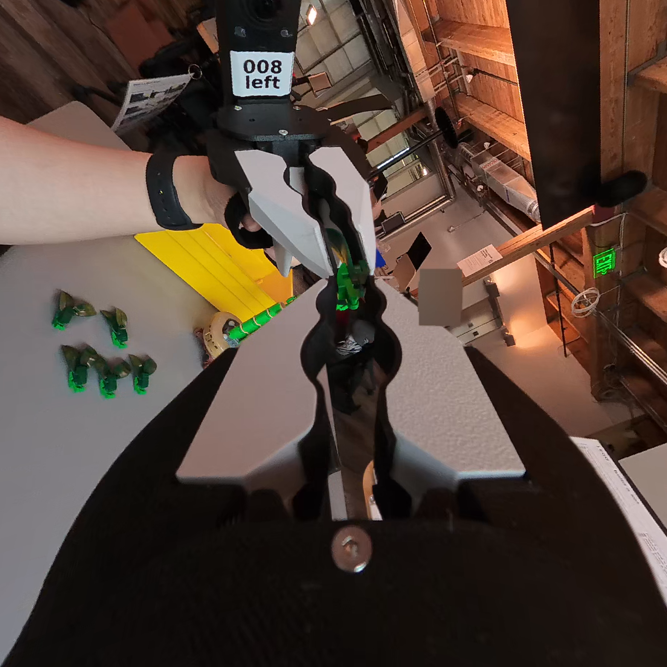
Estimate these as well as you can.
**Question:** How far from the camera would you say the surface at <344, 173> is?
**Answer:** The photo places the surface at <344, 173> at a depth of 0.2 m.

**Question:** Please report the distance between the lens and the surface at <515, 199>.
**Answer:** The surface at <515, 199> sits 4.4 m from the camera.

**Question:** how far past the surface at <309, 244> is the surface at <546, 222>, depth-wise
**Answer:** The additional distance from the camera to the surface at <546, 222>, beyond the surface at <309, 244>, is 3.1 m.

**Question:** Going by depth from the camera, is the surface at <203, 489> the nearer one relative to the surface at <59, 32>?
**Answer:** Yes

**Question:** quick q: the surface at <659, 327> under 10 m from the cam?
**Answer:** Yes

**Question:** need distance the surface at <344, 173> to the surface at <59, 32>
**Answer:** A string stretched from the surface at <344, 173> to the surface at <59, 32> would measure 2.7 m.

